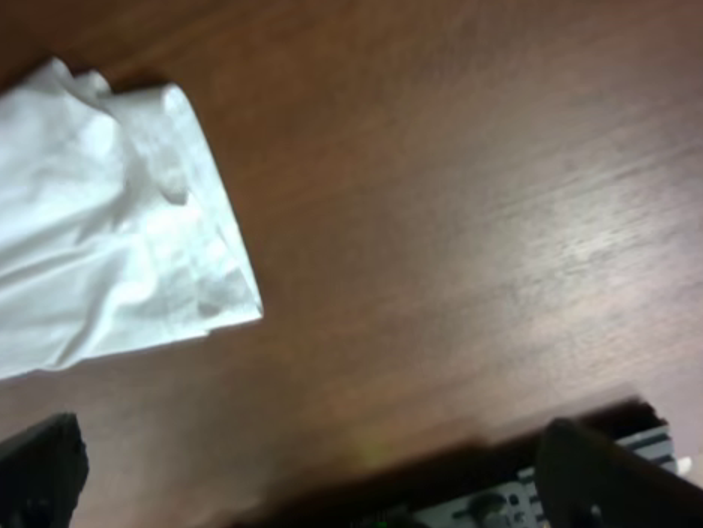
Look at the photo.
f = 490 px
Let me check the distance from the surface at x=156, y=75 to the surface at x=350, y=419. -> approx 24.5 cm
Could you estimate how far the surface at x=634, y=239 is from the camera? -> Its depth is about 30.1 cm.
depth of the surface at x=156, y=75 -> About 24.2 cm from the camera.
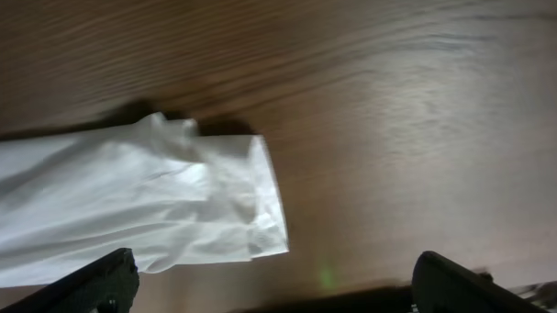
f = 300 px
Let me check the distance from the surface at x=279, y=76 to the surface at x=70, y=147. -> approx 13.6 cm
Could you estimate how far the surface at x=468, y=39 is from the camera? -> Its depth is about 15.7 cm.
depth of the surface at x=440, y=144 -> About 20.8 cm from the camera.
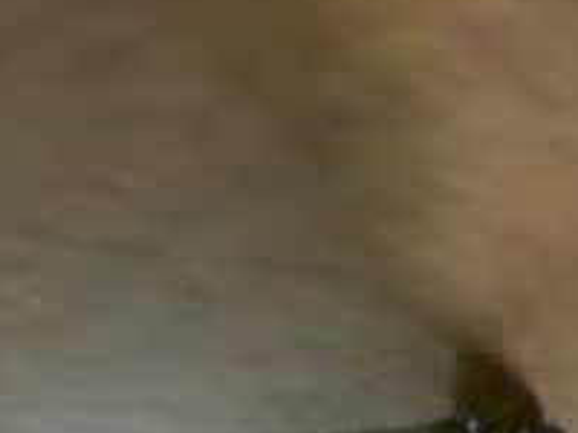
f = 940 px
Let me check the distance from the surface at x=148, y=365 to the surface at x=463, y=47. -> approx 4.8 cm
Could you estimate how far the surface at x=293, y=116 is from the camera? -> Its depth is about 9.3 cm.
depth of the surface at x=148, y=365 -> About 10.6 cm from the camera.
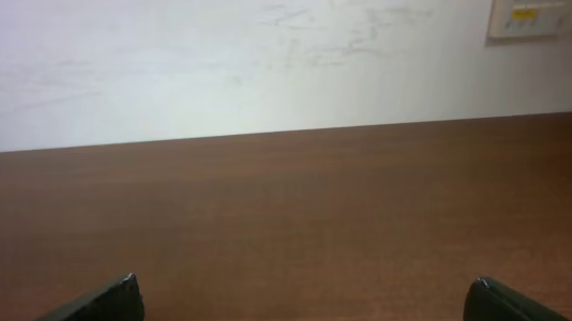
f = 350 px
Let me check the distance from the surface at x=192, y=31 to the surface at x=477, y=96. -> approx 49.6 cm
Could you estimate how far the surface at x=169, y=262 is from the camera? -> Its depth is about 35.9 cm.
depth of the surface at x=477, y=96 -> About 59.9 cm from the camera.
